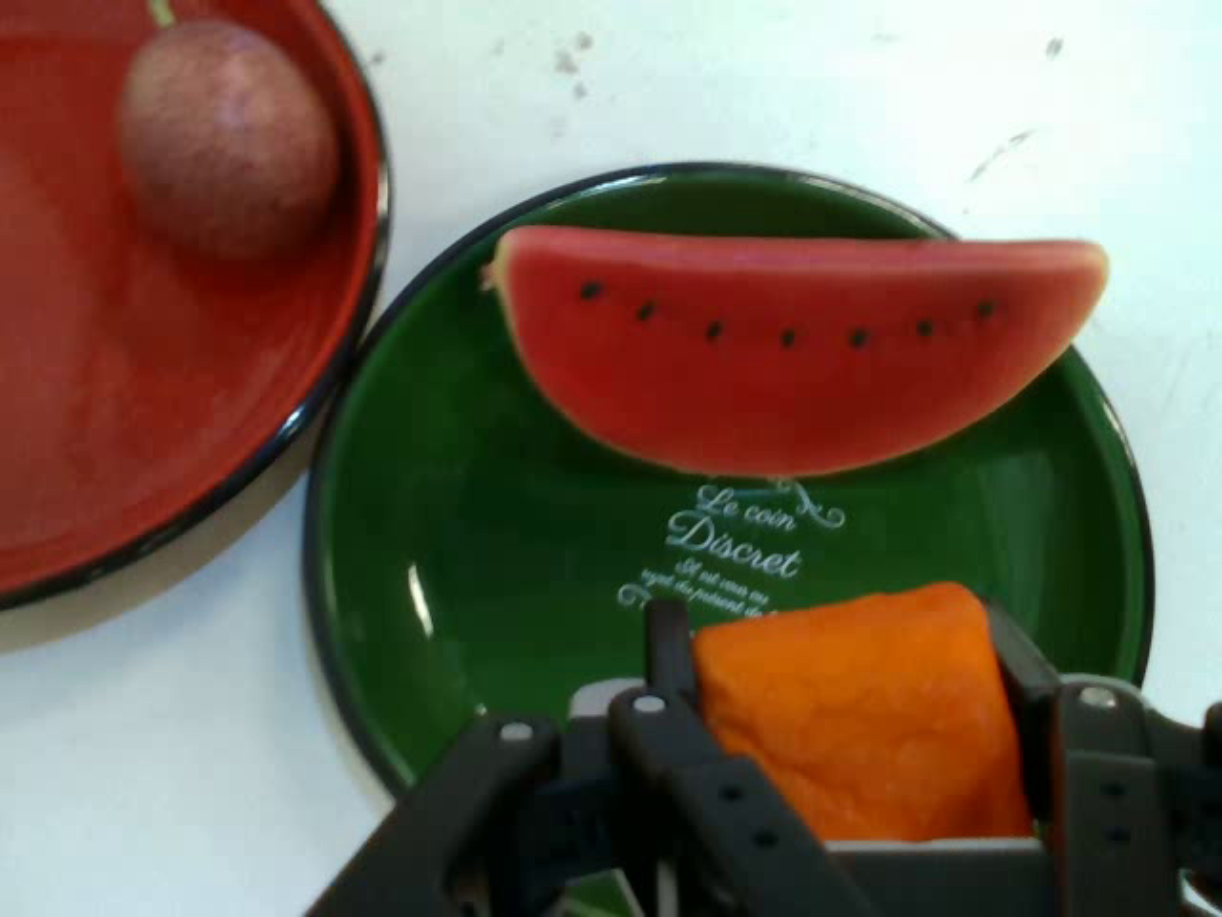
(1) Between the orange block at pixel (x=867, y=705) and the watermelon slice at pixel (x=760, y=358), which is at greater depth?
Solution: the watermelon slice
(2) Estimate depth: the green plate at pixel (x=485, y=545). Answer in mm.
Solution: 330 millimeters
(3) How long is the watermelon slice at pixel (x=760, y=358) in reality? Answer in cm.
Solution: 13.8 centimeters
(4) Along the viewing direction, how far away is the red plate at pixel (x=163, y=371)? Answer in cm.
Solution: 34.4 centimeters
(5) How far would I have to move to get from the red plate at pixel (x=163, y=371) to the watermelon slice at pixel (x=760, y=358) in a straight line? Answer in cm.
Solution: 17.8 centimeters
